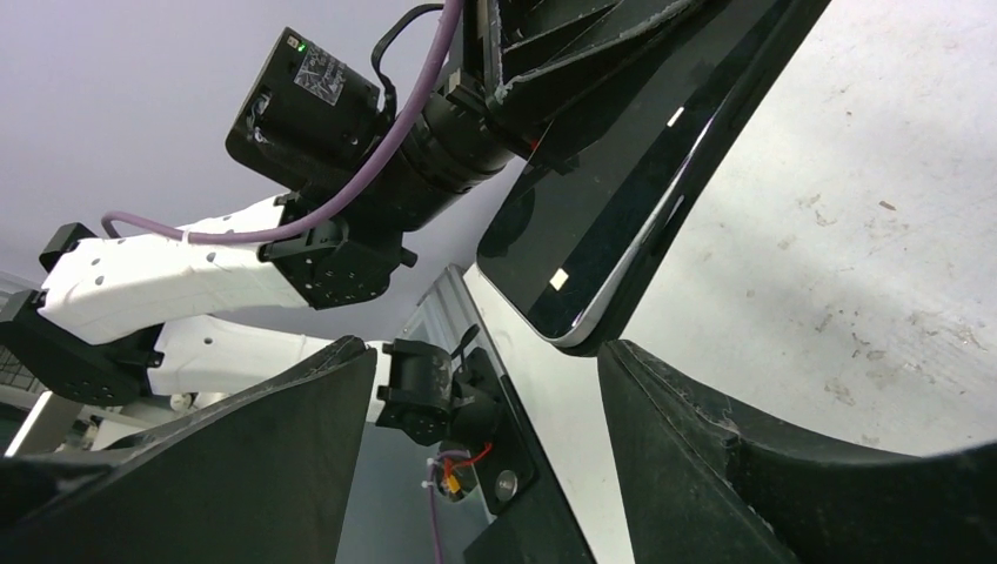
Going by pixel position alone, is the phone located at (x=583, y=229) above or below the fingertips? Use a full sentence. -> In the picture, the phone located at (x=583, y=229) is above the fingertips.
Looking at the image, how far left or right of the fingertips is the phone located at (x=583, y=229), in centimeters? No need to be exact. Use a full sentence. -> Measured sideways from the fingers, the position of the phone located at (x=583, y=229) is 3 cm right.
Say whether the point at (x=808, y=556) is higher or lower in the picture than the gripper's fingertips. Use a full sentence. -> In the picture, the point at (x=808, y=556) appears lower than the gripper's fingertips.
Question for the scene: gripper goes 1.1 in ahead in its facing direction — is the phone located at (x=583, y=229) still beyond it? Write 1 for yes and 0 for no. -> 1
